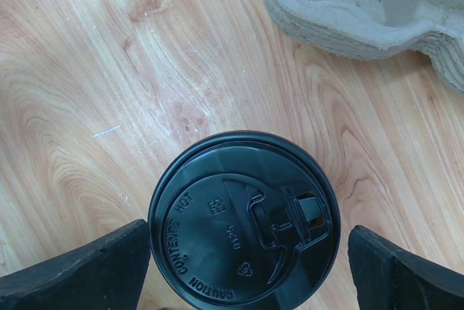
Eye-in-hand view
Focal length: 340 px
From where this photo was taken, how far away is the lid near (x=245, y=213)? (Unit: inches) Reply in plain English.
The lid near (x=245, y=213) is at a depth of 5.1 inches.

